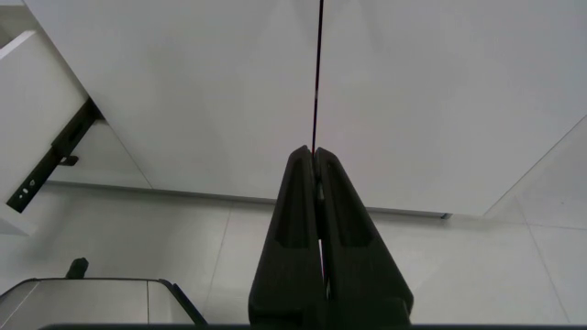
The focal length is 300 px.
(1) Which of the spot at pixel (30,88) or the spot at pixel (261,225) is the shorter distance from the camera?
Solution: the spot at pixel (30,88)
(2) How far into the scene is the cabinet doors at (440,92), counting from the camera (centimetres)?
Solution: 39.2 cm
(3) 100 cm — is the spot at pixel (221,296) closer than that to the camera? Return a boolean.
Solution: true
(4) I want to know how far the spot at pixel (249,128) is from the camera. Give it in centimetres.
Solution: 49.2 cm
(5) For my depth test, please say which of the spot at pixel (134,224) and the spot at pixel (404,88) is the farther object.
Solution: the spot at pixel (134,224)
